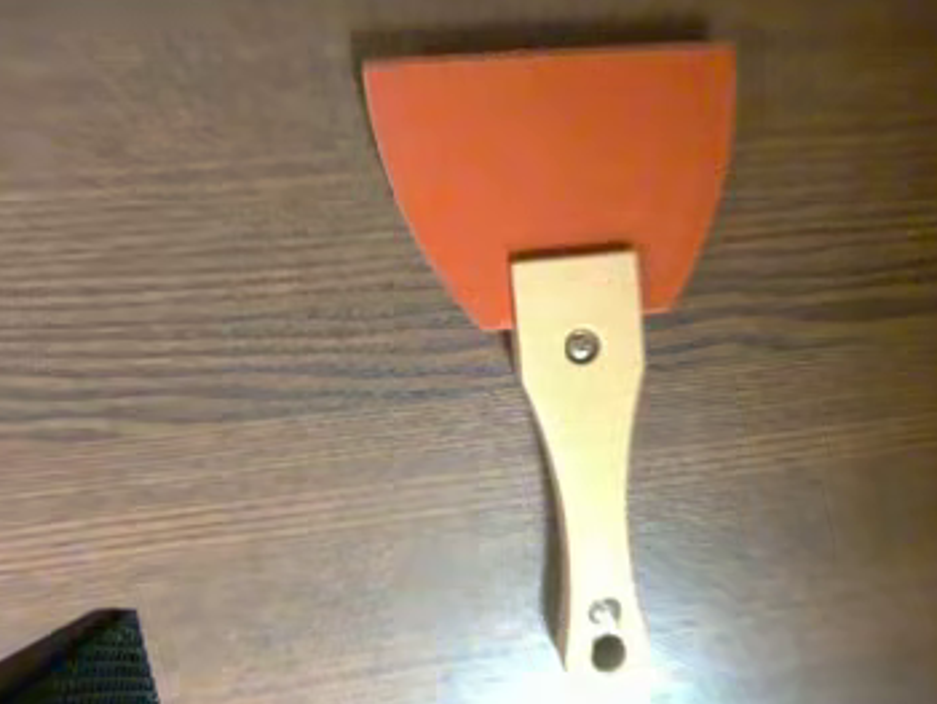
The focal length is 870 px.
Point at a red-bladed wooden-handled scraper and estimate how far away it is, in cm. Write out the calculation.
Location: (555, 151)
Opposite edges: (548, 53), (576, 671)
Apparent size = √((576 - 548)² + (671 - 53)²) = 619 px
True size ≈ 17.1 cm
Distance from the camera = focal length × true size / apparent size = 870 × 17.1 / 619 = 24.0 cm
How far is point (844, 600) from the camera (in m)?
0.279
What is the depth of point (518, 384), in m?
0.250
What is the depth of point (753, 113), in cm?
25.6
